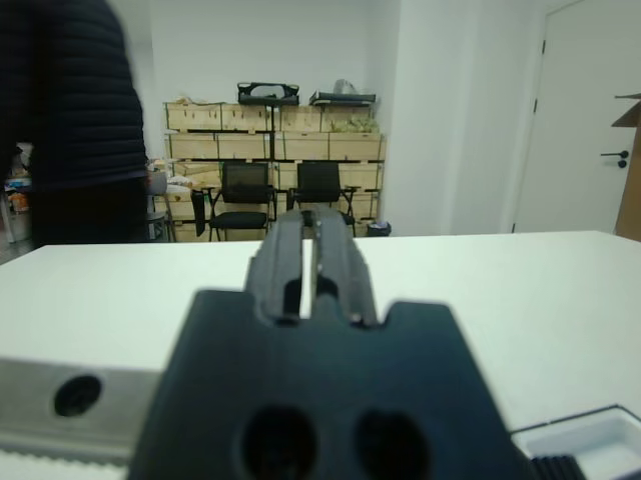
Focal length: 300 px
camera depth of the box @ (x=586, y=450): 19 centimeters
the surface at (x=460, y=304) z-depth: 40 centimeters
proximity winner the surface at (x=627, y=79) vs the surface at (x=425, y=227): The surface at (x=627, y=79)
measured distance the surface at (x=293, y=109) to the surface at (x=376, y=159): 105 centimeters
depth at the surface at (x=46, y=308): 39 centimeters
